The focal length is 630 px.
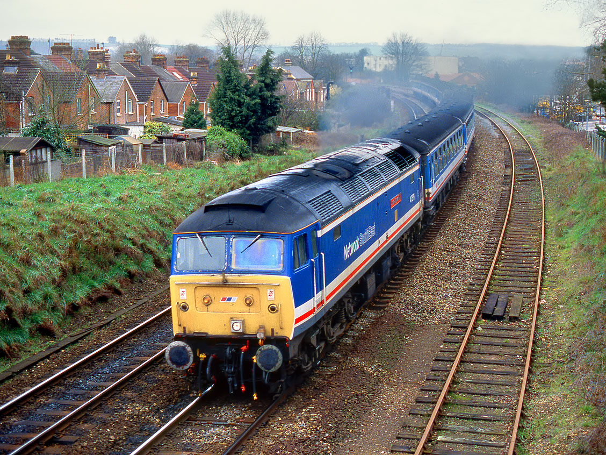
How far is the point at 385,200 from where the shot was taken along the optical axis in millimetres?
15399

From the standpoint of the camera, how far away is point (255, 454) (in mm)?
8762

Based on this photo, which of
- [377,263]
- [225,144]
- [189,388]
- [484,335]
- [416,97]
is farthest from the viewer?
[416,97]

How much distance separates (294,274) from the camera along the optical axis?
9918mm

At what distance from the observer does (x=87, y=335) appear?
13.7 metres

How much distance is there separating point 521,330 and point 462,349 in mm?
1951

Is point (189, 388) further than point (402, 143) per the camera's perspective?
No

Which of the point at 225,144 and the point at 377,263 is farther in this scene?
the point at 225,144

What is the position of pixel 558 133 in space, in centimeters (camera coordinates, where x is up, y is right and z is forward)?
(642, 1740, 4244)

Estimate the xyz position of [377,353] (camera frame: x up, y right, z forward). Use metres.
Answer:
(-2.51, 1.50, 12.54)

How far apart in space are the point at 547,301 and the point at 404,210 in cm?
454

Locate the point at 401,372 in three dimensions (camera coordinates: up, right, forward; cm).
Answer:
(-272, 185, 1175)

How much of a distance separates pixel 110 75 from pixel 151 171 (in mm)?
32924

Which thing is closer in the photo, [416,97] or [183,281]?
[183,281]

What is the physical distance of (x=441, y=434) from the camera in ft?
30.8

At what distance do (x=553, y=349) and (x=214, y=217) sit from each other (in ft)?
24.1

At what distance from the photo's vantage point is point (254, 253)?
10.00 metres

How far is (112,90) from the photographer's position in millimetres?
48119

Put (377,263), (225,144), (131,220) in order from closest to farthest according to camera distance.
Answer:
(377,263) < (131,220) < (225,144)

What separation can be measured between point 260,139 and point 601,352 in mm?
29515

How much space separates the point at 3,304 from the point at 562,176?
25186 mm

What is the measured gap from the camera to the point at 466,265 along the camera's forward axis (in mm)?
18361

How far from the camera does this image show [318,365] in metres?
11.8
